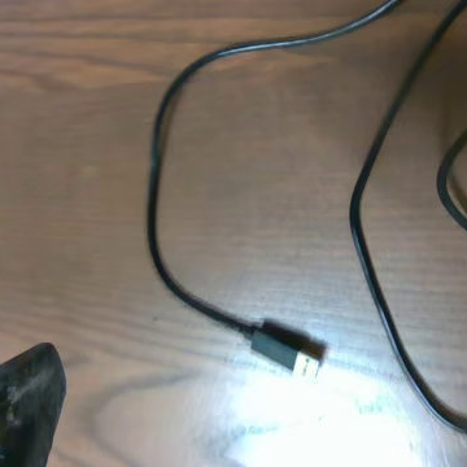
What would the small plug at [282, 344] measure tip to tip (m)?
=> 0.04 meters.
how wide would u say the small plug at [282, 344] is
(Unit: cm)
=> 2 centimeters.
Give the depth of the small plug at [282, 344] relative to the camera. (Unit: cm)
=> 23 centimeters.
